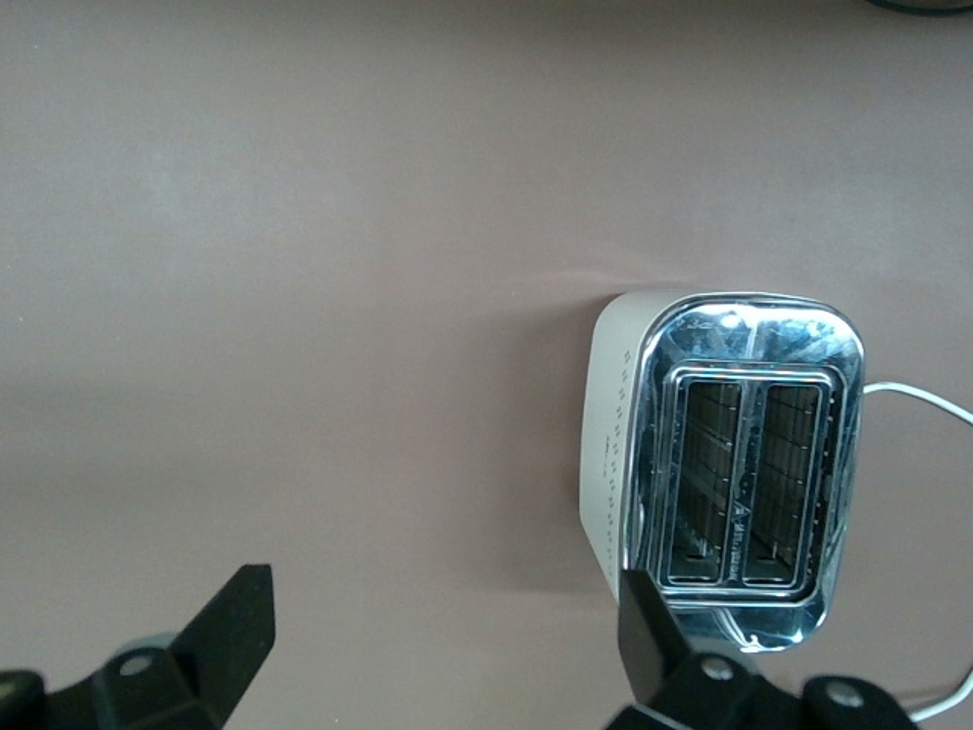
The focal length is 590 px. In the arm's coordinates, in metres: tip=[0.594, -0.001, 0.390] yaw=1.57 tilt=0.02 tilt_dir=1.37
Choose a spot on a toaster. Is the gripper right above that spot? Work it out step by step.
Toaster: pixel (721, 425)
Where the gripper would land: (467, 381)
Error right in the picture ≈ 0.170 m
Error up in the picture ≈ -0.008 m
Picture right, in the arm's axes = (cos(yaw), sin(yaw)) = (cos(1.57), sin(1.57)) = (0.001, 1.000)
Picture up, in the arm's axes = (-sin(yaw), cos(yaw)) = (-1.000, 0.001)
Move = error right * picture right + error up * picture up = 0.170 * (0.001, 1.000) + (-0.008) * (-1.000, 0.001) = (0.008, 0.170) m
New position = tip + move = (0.594, -0.001) + (0.008, 0.170) = (0.602, 0.169) m
Distance to move = sqrt(0.008^2 + 0.170^2) = 0.170 m
Lined up (within 0.02 m)? 0.170 >= 0.02, so no
